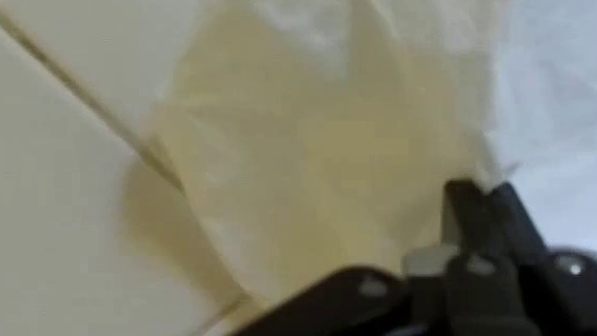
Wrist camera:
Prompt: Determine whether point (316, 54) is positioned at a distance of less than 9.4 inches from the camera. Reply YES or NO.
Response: YES

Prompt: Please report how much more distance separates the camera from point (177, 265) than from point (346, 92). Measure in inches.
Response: 2.5 inches

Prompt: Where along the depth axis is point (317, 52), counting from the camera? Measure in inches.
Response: 6.7 inches

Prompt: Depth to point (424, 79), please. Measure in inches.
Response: 6.3 inches

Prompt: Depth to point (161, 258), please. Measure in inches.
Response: 9.2 inches

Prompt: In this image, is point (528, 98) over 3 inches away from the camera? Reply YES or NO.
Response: YES

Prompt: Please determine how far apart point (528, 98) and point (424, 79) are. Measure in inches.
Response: 0.9 inches

